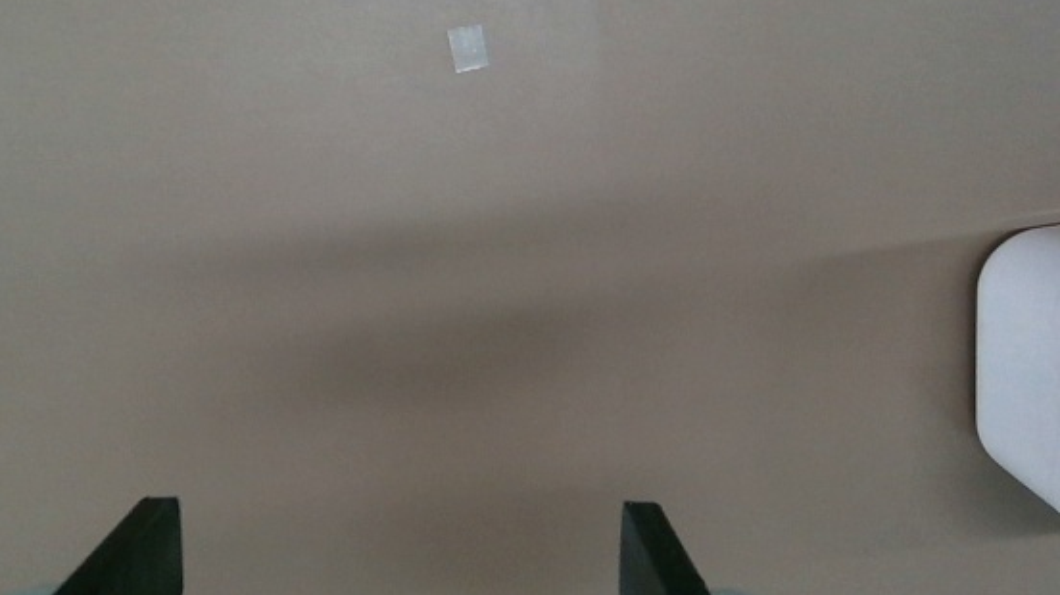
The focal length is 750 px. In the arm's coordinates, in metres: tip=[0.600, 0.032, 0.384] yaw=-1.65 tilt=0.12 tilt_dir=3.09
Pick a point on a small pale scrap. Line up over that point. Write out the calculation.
Small pale scrap: at (469, 47)
Going straight down, the gripper lands at: (435, 212)
Error right in the image ≈ 0.027 m
Error up in the image ≈ 0.116 m
Image right, in the arm's axes = (cos(yaw), sin(yaw)) = (cos(-1.65), sin(-1.65)) = (-0.079, -0.997)
Image up, in the arm's axes = (-sin(yaw), cos(yaw)) = (0.997, -0.079)
Move = error right · image right + error up · image up = 0.027 · (-0.079, -0.997) + 0.116 · (0.997, -0.079) = (0.114, -0.036) m
Goal = tip + move = (0.600, 0.032) + (0.114, -0.036) = (0.714, -0.004) m
Distance to move = √(0.114² + (-0.036)²) = 0.120 m
Lined up already (within 0.02 m)? 0.120 ≥ 0.02, so no
